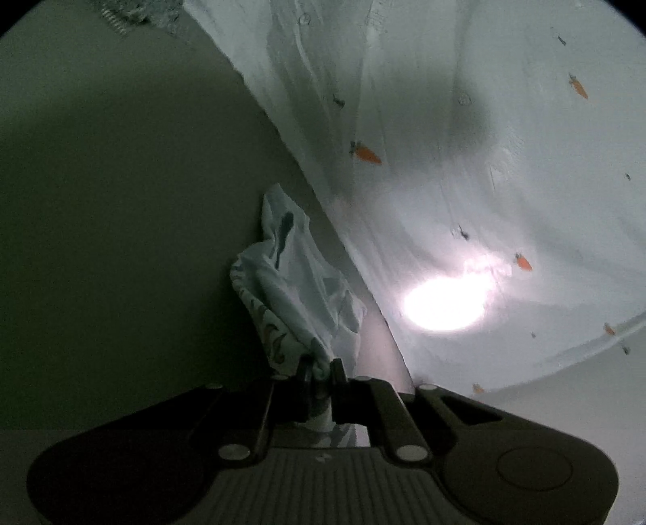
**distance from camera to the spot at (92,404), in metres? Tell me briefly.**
Looks like 0.154 metres.

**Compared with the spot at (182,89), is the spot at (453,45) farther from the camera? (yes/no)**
Yes

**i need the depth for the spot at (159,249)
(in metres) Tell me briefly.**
Estimated at 0.251 metres.

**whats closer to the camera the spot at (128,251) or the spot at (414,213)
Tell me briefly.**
The spot at (128,251) is nearer.

